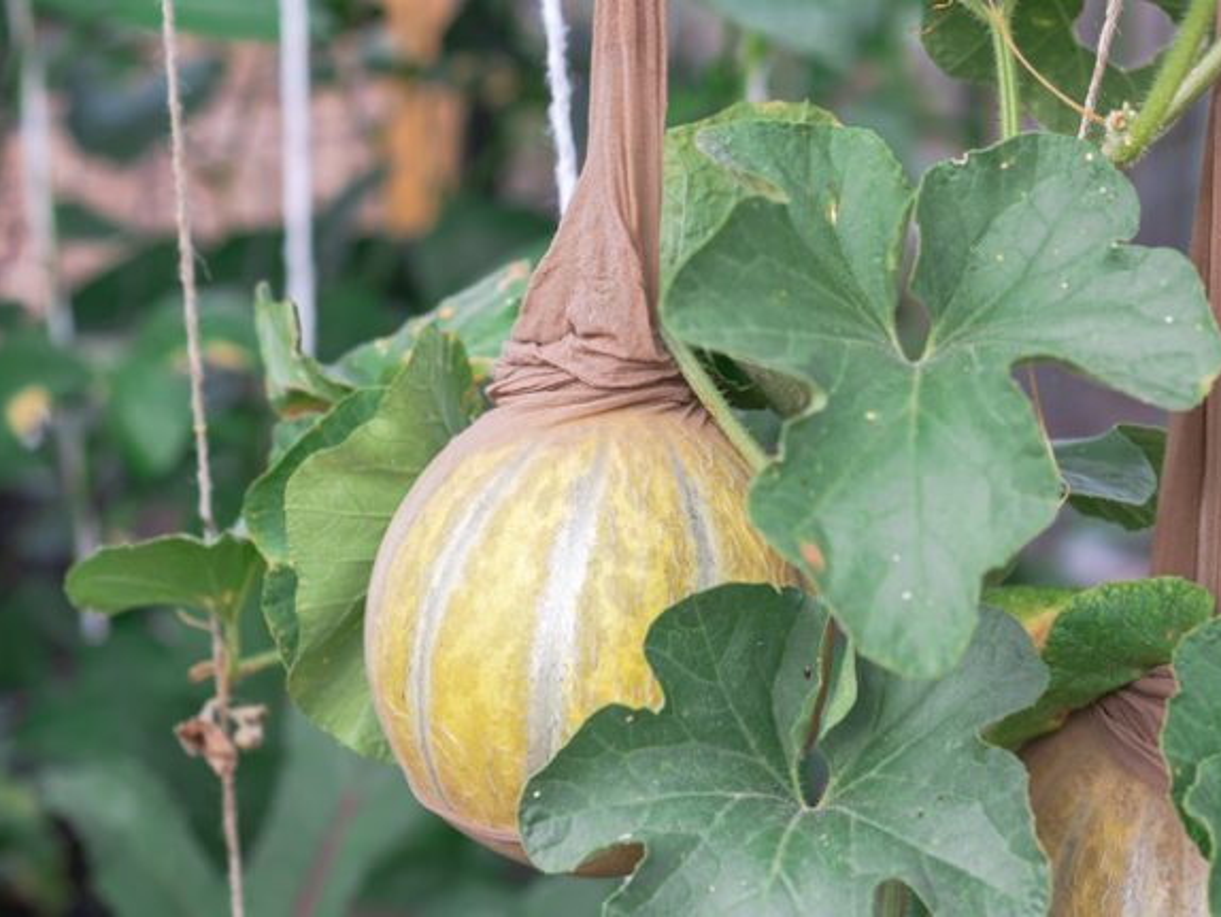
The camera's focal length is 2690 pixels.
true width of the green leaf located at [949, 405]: 5.9 in
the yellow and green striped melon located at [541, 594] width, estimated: 5.4 in
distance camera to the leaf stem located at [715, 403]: 32.3 in
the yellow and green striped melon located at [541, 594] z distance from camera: 31.4 in
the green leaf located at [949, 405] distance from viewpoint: 29.0 in
